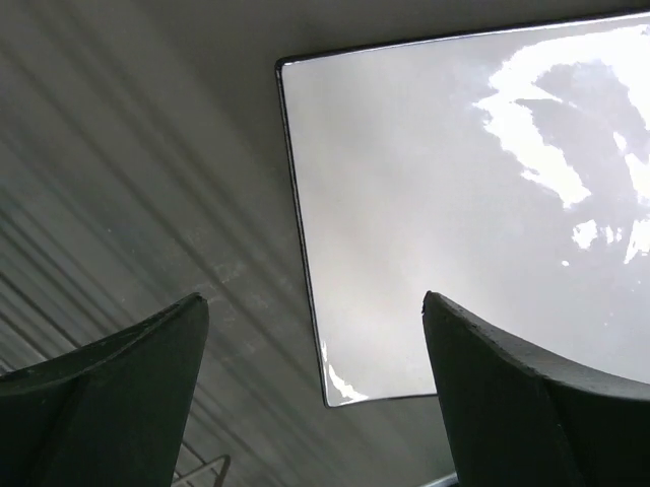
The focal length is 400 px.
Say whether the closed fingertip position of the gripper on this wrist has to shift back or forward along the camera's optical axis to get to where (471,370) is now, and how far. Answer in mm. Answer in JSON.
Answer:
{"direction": "back", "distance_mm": 47}

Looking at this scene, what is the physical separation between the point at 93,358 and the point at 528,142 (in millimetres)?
212

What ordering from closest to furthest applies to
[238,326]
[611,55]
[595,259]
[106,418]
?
[106,418]
[611,55]
[595,259]
[238,326]

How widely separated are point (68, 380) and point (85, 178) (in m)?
0.21

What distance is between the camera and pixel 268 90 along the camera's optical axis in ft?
0.71

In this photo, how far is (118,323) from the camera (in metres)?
0.28

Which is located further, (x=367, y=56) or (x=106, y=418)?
(x=367, y=56)

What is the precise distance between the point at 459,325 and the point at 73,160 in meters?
0.24

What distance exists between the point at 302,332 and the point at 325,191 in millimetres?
104

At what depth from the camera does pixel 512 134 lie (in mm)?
205

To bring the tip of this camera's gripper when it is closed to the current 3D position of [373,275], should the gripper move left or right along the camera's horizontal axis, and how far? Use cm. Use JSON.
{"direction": "right", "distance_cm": 3.3}

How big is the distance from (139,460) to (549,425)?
0.09 m

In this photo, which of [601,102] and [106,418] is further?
[601,102]

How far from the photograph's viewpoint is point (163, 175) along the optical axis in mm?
240

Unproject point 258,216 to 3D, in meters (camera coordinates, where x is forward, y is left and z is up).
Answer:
(0.245, 0.041, 0.019)

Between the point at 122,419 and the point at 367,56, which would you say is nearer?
the point at 122,419

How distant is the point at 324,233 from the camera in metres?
0.23

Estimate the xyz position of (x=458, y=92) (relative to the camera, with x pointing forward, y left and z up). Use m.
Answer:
(0.200, -0.068, 0.078)

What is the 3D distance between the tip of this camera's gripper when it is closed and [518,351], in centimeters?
7.5

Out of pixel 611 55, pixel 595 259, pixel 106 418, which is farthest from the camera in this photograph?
pixel 595 259

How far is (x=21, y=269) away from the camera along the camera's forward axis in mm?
271

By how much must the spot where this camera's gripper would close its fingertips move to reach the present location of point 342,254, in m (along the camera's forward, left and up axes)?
(0.088, -0.014, 0.016)

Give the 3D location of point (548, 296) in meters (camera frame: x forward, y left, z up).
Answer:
(0.238, -0.135, -0.030)

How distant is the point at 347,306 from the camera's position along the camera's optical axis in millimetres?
248

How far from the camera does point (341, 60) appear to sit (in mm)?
193

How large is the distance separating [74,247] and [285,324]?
15.0 centimetres

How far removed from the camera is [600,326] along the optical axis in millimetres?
244
